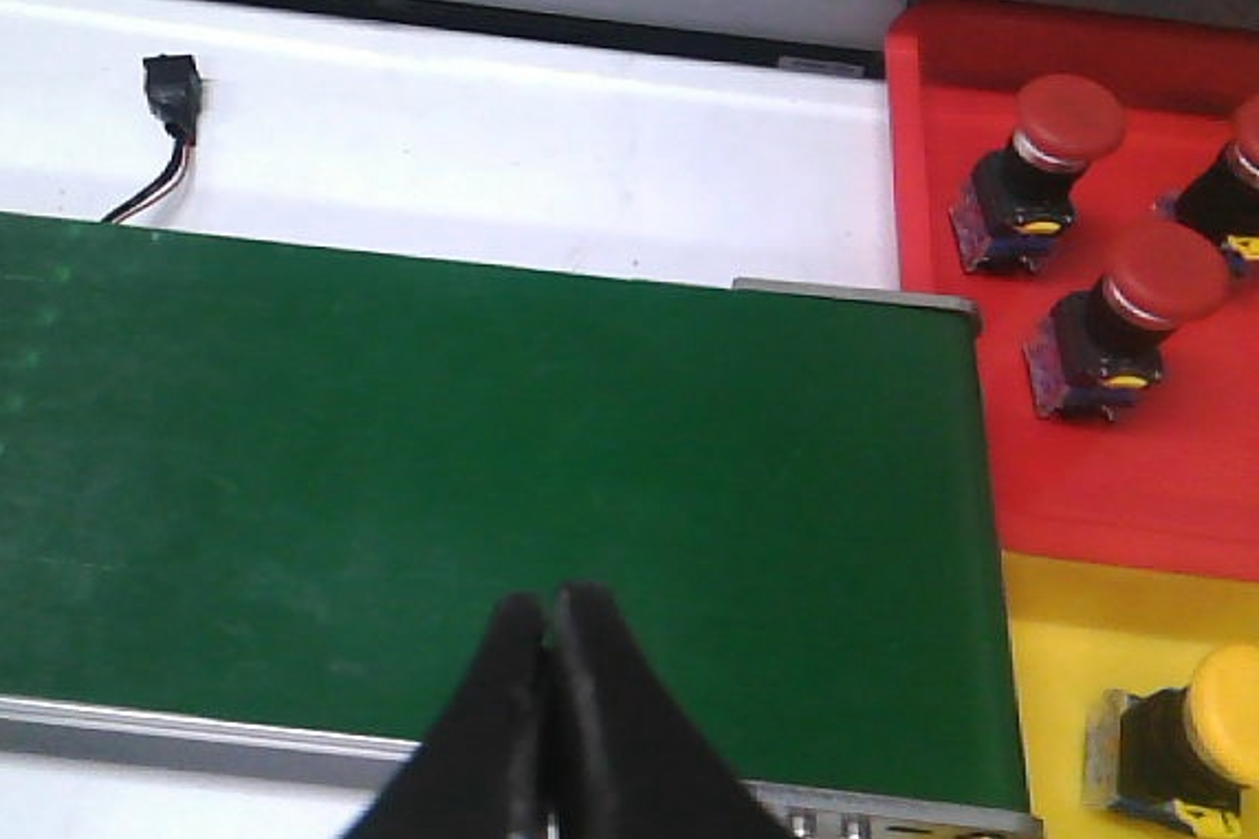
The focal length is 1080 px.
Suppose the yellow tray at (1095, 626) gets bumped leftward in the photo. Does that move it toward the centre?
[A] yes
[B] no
A
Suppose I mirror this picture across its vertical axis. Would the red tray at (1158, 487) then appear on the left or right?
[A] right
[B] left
B
